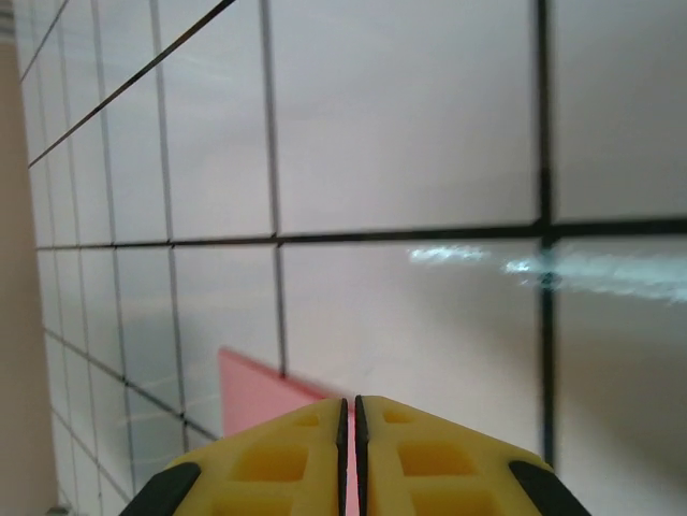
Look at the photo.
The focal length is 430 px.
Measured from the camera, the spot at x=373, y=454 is 2.6 inches away.
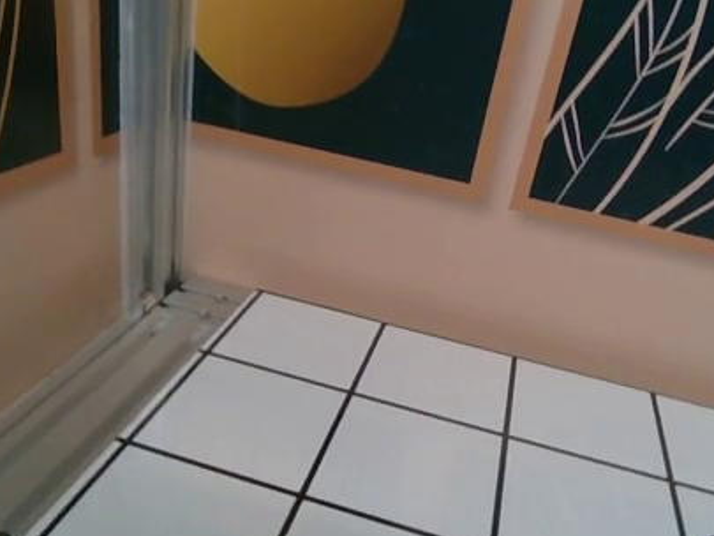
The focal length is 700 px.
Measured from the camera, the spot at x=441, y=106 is 19.0 inches away.
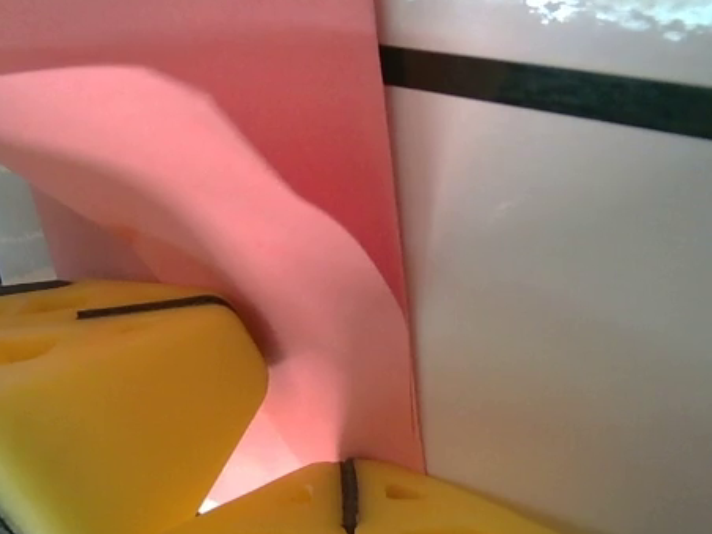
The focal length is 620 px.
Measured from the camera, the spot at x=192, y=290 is 3.8 inches away.
